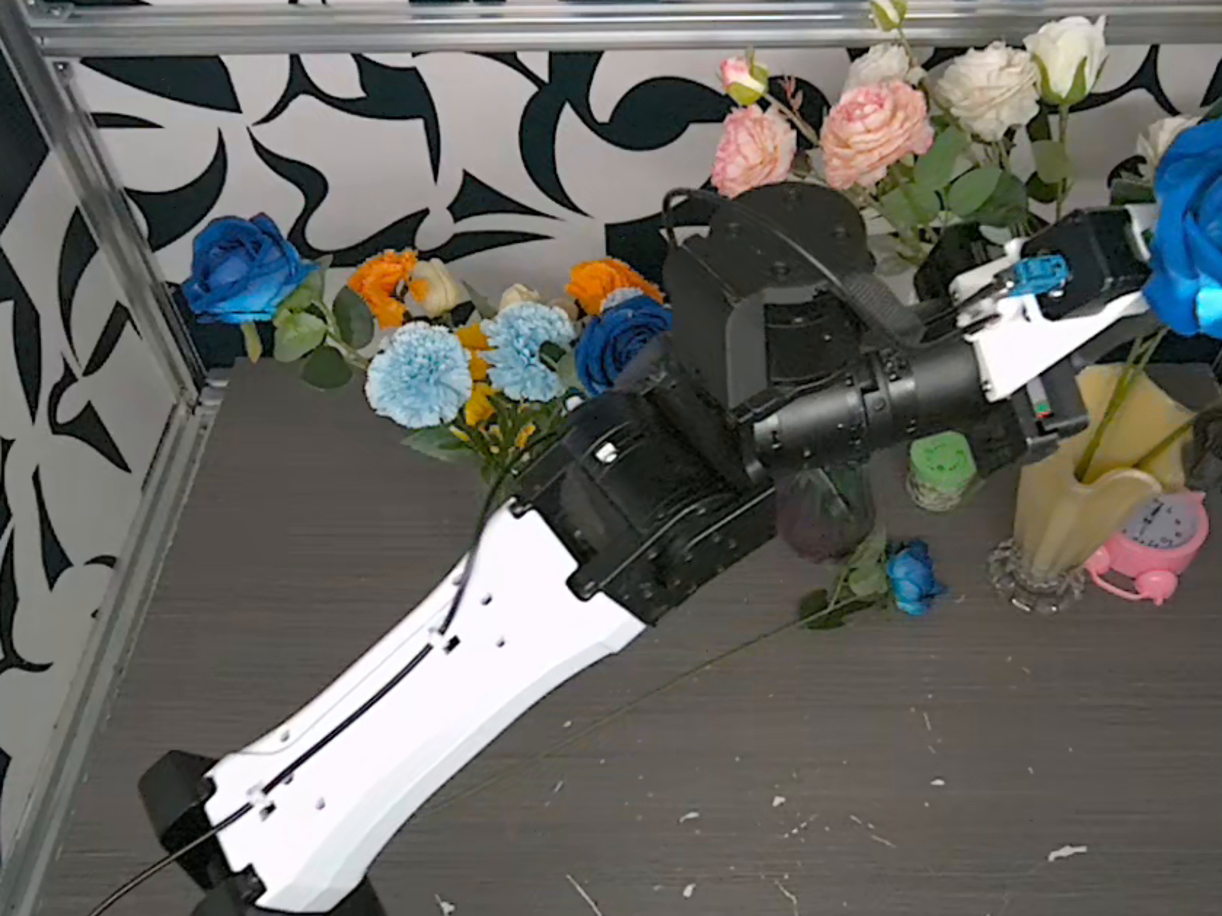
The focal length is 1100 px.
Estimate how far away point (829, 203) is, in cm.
40.1
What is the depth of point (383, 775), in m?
0.421
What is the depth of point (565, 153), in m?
1.072
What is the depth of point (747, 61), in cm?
69.9
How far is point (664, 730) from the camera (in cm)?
94.6
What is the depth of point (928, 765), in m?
0.945
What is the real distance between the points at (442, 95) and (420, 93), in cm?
2.0
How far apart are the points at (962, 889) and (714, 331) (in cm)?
66.0
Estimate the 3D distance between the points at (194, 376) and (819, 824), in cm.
84.4
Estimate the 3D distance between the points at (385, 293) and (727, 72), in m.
0.296
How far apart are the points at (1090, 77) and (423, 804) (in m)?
0.696
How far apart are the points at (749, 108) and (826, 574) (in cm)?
47.5
